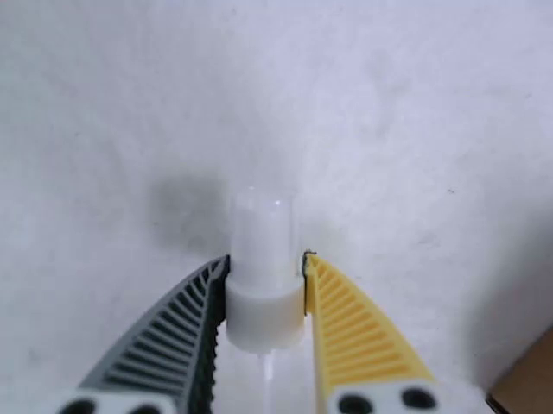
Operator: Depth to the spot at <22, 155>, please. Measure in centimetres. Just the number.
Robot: 13.9
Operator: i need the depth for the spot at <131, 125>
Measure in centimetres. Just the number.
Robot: 14.0
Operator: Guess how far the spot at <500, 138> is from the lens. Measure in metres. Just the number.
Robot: 0.158
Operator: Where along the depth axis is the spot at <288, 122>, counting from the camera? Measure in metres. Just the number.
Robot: 0.145
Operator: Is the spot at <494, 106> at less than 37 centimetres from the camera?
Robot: yes
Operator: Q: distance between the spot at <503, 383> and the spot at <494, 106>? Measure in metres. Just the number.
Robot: 0.123
